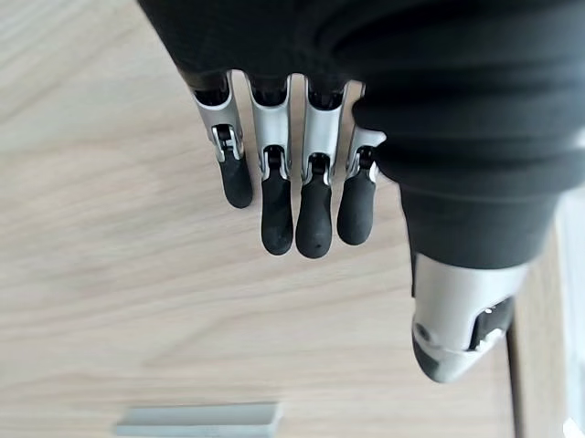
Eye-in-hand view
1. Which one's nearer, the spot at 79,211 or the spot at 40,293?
spot at 79,211
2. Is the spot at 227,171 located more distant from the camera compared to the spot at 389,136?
yep
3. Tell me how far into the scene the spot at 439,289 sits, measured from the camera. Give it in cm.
7
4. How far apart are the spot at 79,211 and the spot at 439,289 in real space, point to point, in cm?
22
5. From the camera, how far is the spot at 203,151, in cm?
16
